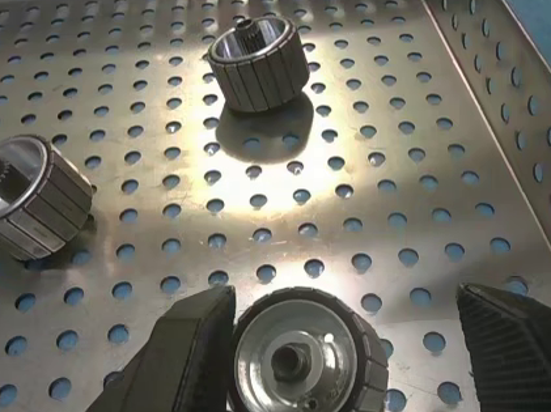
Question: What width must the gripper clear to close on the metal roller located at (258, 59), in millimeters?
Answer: 33

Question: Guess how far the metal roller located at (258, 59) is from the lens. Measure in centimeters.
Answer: 18

